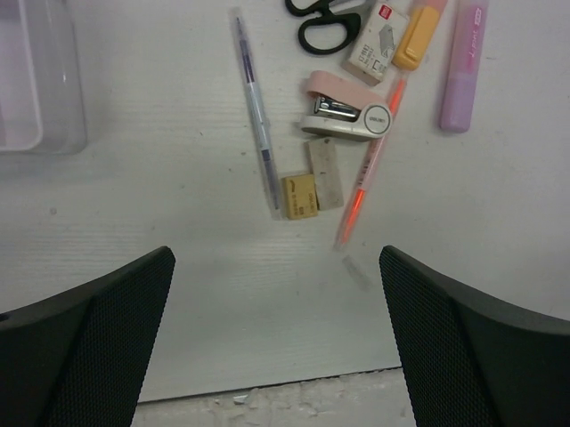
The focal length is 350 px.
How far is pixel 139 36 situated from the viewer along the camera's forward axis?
0.23 metres

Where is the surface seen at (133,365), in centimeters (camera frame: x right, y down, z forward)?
(-5.3, 5.0, 11.5)

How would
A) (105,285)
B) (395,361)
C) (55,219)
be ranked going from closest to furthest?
1. (105,285)
2. (55,219)
3. (395,361)

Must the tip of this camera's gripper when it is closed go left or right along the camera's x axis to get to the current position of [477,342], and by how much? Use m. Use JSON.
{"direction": "right", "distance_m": 0.049}

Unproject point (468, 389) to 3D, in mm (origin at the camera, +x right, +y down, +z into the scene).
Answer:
(41, 40, 79)

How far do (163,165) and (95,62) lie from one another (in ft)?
0.26

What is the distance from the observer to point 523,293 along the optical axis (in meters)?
0.33

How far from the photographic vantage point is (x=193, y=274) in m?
0.26

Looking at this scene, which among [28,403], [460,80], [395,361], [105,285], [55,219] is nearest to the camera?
[28,403]

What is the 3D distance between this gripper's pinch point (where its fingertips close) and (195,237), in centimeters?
12.4

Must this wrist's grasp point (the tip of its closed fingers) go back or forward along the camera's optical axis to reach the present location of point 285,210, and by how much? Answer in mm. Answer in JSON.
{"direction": "forward", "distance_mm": 120}

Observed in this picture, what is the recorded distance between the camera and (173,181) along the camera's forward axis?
248mm

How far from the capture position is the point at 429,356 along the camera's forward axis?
0.331ft

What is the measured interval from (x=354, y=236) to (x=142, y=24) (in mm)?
218

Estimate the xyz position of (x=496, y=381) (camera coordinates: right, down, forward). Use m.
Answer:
(0.041, 0.033, 0.069)

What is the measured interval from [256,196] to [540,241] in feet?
0.91

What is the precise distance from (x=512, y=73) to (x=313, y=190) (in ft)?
0.70

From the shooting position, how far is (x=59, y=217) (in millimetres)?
233

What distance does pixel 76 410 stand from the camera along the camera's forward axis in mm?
85

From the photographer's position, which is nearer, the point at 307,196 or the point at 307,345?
the point at 307,196

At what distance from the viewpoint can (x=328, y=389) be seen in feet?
0.96

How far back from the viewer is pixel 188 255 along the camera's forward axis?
25.6 cm

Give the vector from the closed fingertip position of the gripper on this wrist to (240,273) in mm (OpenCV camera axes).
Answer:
(-30, 20, 118)

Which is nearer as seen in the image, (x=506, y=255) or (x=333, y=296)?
(x=333, y=296)

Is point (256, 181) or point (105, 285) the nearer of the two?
point (105, 285)

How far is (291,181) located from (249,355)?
14.2 centimetres

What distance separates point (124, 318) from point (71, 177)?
0.17 meters
